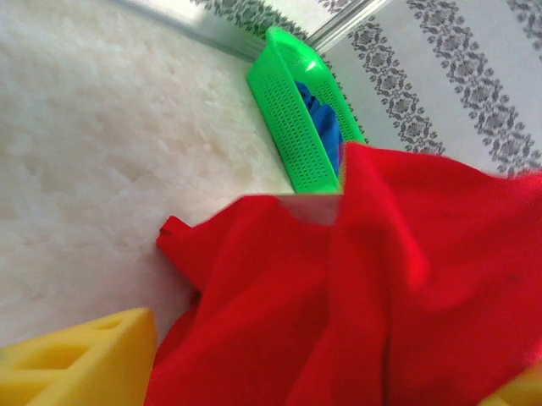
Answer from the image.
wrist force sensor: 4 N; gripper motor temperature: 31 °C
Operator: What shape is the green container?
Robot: Roughly rectangular, with rounded corners
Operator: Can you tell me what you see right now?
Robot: A red cloth is close to the camera above a pale marbled surface, with a green basket holding something blue behind it and yellow gripper parts at the bottom edge.
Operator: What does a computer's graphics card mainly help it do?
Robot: Render images and video
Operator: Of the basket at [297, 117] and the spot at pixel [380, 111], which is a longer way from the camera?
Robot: The spot at pixel [380, 111]
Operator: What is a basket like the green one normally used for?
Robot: It is used for holding and storing small items.
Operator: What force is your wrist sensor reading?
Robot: My wrist force sensor reads 4 N.
